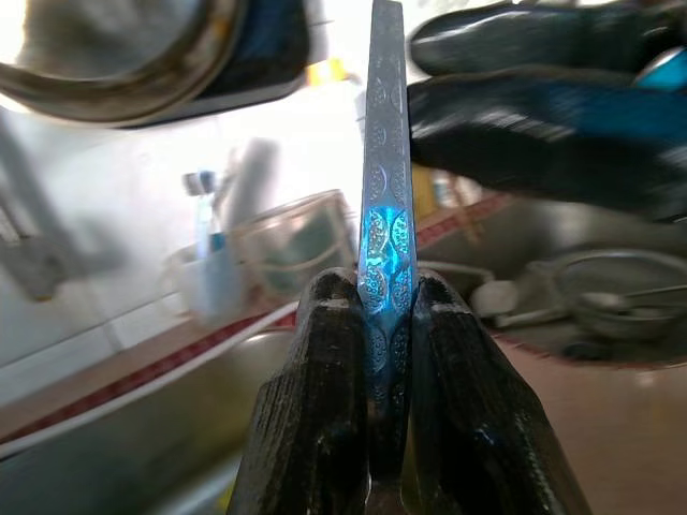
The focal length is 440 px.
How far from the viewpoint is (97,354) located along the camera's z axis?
0.450 metres

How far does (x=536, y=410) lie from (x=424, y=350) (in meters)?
0.019

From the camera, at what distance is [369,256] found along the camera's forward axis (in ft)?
0.300

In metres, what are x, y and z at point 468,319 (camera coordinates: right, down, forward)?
(0.021, 0.011, 0.074)

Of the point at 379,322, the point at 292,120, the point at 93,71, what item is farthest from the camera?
the point at 292,120

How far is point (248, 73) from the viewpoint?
44.5 cm

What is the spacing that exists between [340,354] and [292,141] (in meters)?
0.491

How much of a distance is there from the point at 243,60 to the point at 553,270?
47.4 cm

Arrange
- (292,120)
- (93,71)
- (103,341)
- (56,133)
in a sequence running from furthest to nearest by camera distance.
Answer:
(292,120)
(103,341)
(56,133)
(93,71)

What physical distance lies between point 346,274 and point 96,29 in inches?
14.81

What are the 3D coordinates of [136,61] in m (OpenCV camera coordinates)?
(-0.180, -0.166, 0.360)

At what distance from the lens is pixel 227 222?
0.498 m

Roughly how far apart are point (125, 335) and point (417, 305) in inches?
18.23

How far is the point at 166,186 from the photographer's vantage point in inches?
18.08

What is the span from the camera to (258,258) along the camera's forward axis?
427mm

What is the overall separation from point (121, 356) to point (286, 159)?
28.8 centimetres

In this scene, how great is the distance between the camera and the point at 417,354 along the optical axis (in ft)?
0.248

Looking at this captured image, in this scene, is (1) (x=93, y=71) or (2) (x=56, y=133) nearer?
(1) (x=93, y=71)

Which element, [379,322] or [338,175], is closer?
[379,322]

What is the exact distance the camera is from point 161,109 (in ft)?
1.330

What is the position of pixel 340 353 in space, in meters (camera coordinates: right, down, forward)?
(-0.001, 0.015, 0.067)

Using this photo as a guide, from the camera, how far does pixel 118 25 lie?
34.9 centimetres

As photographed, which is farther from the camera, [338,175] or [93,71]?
[338,175]
